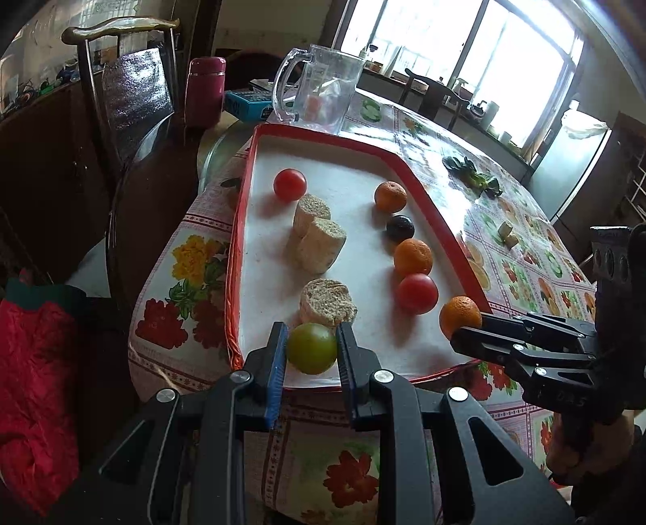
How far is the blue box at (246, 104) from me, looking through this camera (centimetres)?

32.5 centimetres

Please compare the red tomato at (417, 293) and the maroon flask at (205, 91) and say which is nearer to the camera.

the red tomato

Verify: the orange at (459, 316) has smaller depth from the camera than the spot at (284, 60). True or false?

true

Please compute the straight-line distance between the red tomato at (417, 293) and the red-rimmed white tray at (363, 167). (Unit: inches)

8.4 inches

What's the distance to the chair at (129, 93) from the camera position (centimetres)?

35.4 centimetres

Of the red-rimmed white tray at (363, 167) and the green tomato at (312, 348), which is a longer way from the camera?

the red-rimmed white tray

